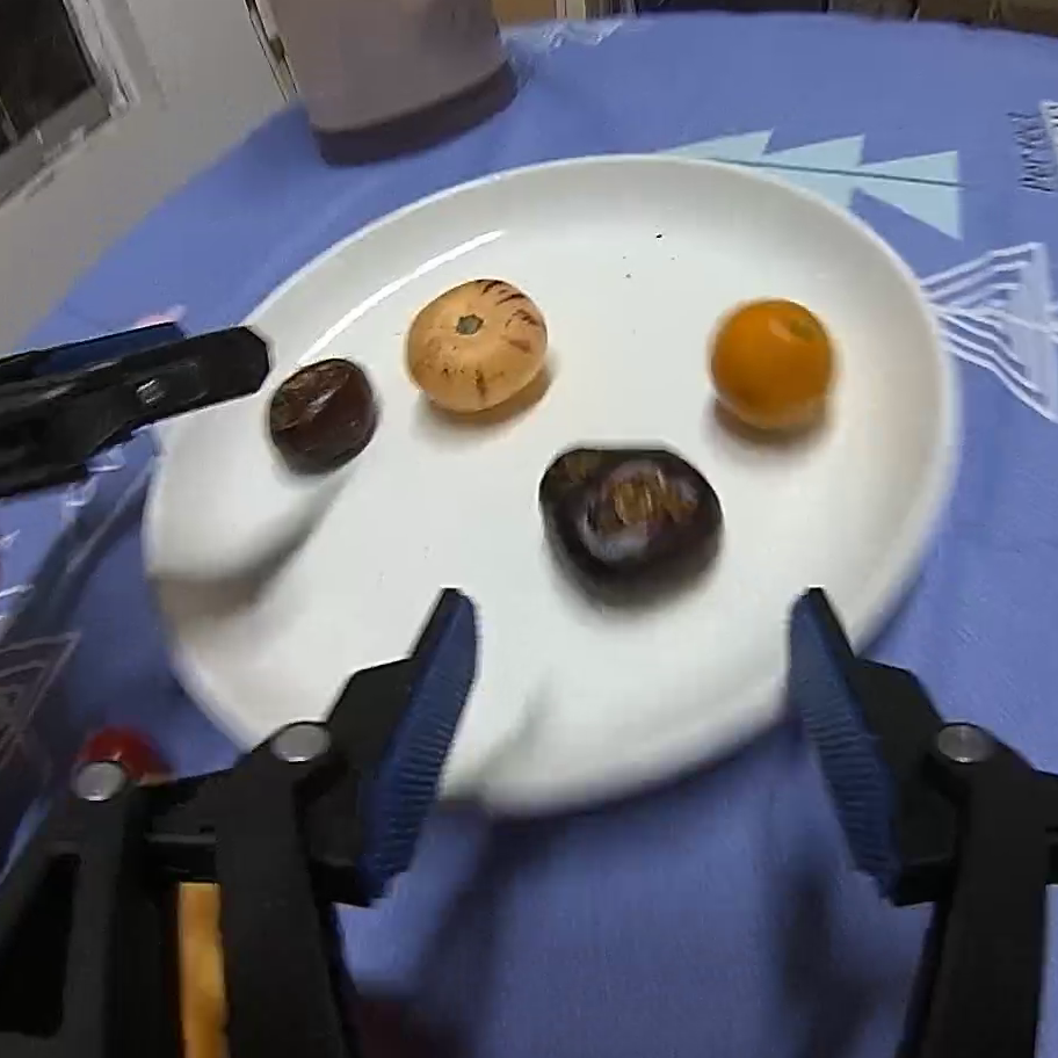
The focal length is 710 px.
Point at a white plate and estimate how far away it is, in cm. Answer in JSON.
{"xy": [290, 585], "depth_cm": 20.3}
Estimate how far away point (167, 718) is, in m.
0.181
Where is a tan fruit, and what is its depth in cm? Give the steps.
Pixel: (477, 339)
Opposite edges: (420, 388), (532, 304)
Apparent span = sqrt((532 - 420)^2 + (388 - 304)^2) = 140 px
True span: about 4.5 cm
Depth = focal length * true span / apparent span = 710 * 4.5 / 140 = 22.8 cm
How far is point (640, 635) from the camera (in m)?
0.175
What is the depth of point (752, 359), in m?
0.191
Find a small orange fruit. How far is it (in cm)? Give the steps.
Pixel: (773, 360)
Opposite edges: (771, 299), (771, 429)
Apparent span = 429 - 299 = 130 px
True span: about 3.6 cm
Depth = focal length * true span / apparent span = 710 * 3.6 / 130 = 19.7 cm
